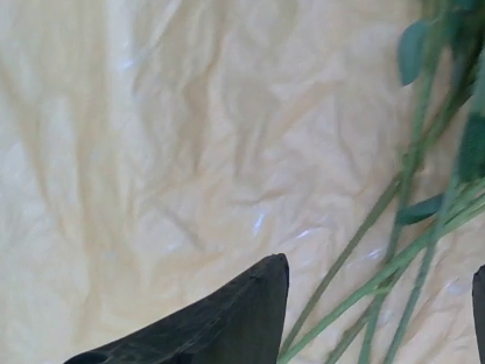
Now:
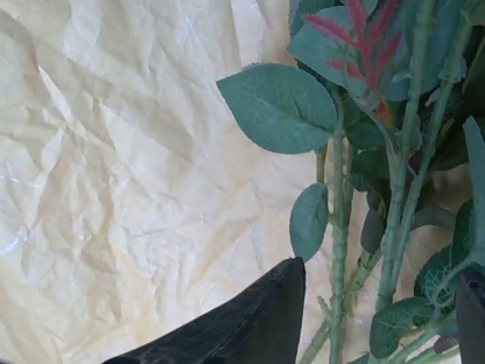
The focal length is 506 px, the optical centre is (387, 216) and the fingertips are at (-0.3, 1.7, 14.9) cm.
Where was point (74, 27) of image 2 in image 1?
out of view
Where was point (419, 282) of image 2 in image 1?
out of view
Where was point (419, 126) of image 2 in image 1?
out of view
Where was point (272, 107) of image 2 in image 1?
out of view
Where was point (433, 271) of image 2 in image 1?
out of view
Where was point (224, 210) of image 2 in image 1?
[314, 73]
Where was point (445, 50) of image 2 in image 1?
out of view
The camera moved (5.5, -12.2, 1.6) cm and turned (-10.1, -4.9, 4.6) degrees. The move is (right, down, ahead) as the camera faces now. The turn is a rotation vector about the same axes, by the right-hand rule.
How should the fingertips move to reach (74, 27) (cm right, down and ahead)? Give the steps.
Match in image 1: out of view, so can't triangulate
Depth ≈ 19.4 cm
Right of the camera ≈ -12.2 cm
Down from the camera ≈ -7.3 cm
From the fingertips = (right, down, depth) - fingertips = (-12.2, -7.3, 19.4) - (-0.3, 1.7, 14.9) = (-11.9, -9.0, 4.5) cm
Is that point where the fingertips would close? no
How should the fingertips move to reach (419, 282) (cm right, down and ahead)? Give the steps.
Match in image 1: out of view, so can't triangulate
Depth ≈ 21.0 cm
Right of the camera = (x - centre x) * depth / focal length = (419 - 387) * 21.0 / 506 = 1.3 cm
Down from the camera = (y - centre y) * depth / focal length = (282 - 216) * 21.0 / 506 = 2.7 cm
From the fingertips = (right, down, depth) - fingertips = (1.3, 2.7, 21.0) - (-0.3, 1.7, 14.9) = (1.6, 1.0, 6.1) cm
Is that point where the fingertips would close? no
